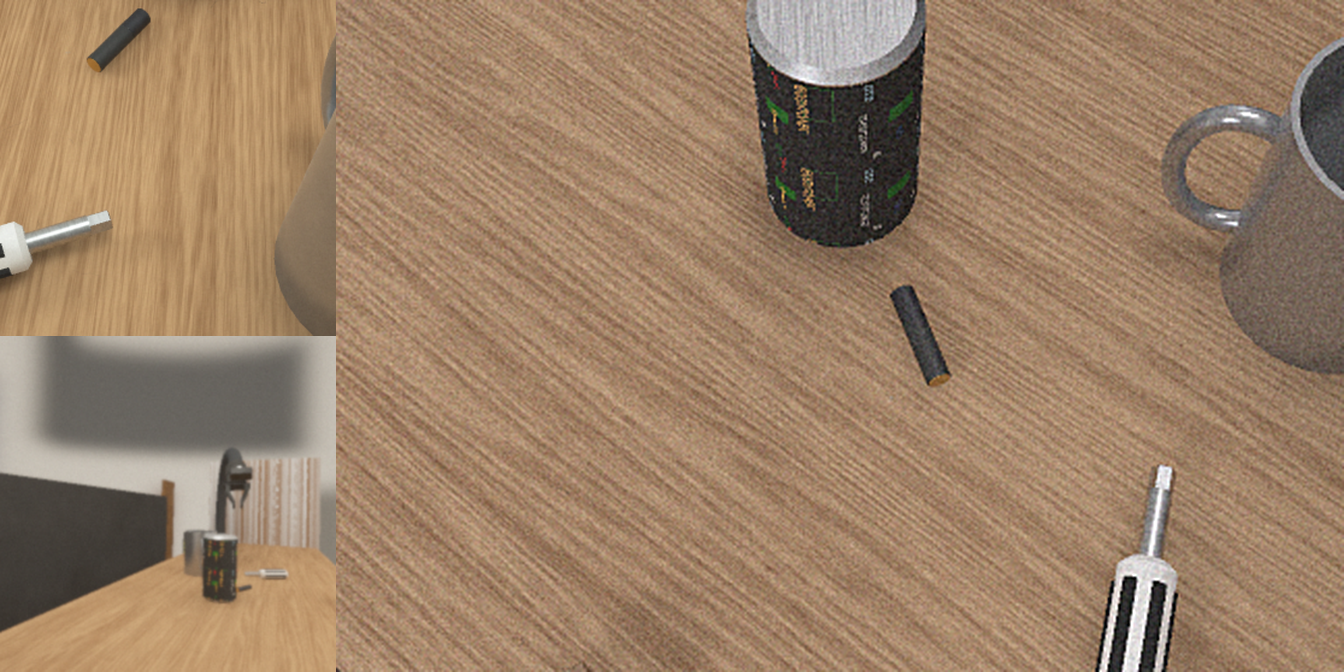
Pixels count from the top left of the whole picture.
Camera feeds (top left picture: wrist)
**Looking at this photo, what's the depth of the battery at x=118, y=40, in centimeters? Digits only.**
33.6

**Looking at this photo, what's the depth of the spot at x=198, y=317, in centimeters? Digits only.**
27.3

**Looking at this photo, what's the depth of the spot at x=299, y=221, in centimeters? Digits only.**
24.3

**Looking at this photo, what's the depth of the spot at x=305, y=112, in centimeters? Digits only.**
32.9

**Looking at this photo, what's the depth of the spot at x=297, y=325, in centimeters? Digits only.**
27.4

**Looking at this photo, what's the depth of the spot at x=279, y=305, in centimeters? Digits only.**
27.8

